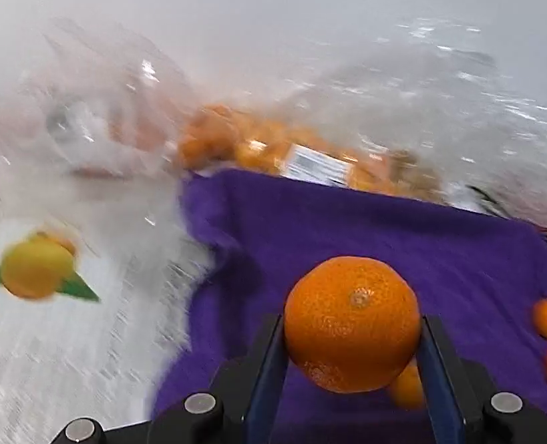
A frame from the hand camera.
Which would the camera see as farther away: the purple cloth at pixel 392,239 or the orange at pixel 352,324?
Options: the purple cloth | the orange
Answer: the purple cloth
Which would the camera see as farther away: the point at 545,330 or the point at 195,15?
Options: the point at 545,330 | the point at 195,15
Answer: the point at 195,15
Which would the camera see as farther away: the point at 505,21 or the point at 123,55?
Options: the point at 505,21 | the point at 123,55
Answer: the point at 505,21
